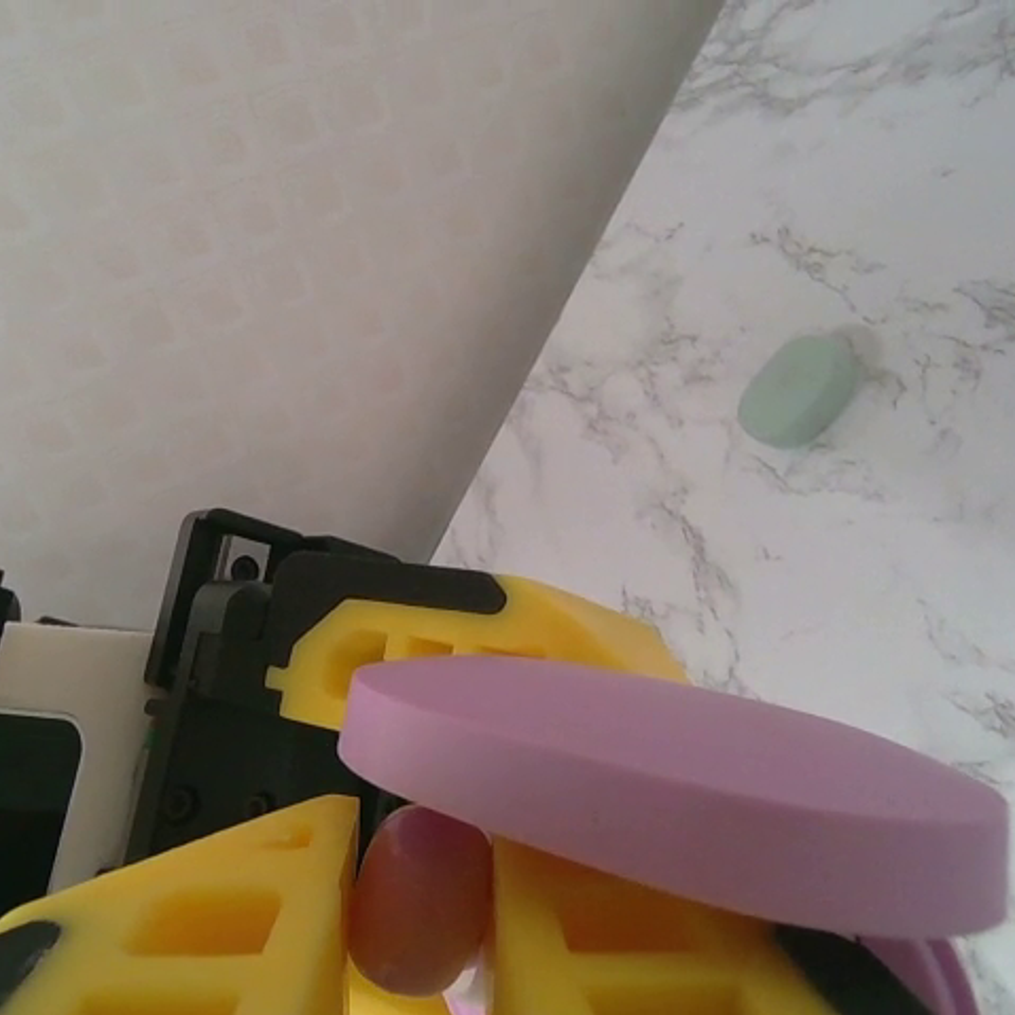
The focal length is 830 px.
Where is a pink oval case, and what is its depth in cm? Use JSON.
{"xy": [734, 804], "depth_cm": 5.8}
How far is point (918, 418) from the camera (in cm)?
38.7
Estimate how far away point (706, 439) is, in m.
0.490
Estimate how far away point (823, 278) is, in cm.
45.3
